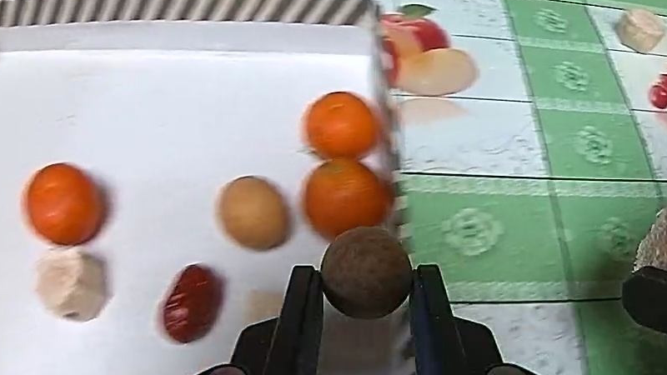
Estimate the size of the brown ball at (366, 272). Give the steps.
Actual span: about 2.1 cm
Edge pixels: (354, 229), (379, 318)
Apparent span = sqrt((379 - 354)^2 + (318 - 229)^2) = 92 px
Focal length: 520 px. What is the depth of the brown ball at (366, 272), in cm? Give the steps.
Distance = focal length * actual span / apparent span = 520 * 2.1 / 92 = 11.9 cm
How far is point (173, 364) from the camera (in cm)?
15.7
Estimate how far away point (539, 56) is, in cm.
27.3
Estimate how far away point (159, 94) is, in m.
0.233
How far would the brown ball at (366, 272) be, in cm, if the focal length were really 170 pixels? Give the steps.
Distance = focal length * actual span / apparent span = 170 * 2.1 / 92 = 3.9 cm
